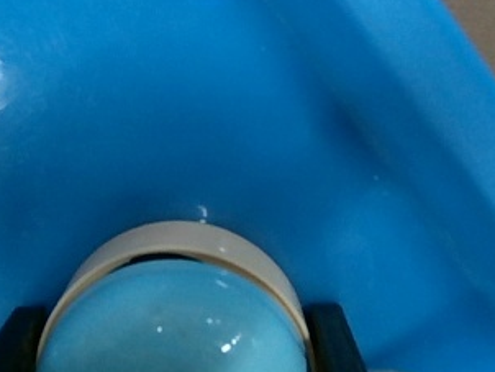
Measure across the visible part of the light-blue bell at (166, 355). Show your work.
Real size: about 5.7 cm
Edges: (36, 355), (313, 355)
Apparent size = 313 - 36 = 277 px
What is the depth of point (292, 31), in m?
0.137
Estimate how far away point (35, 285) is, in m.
0.152
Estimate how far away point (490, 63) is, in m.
0.141
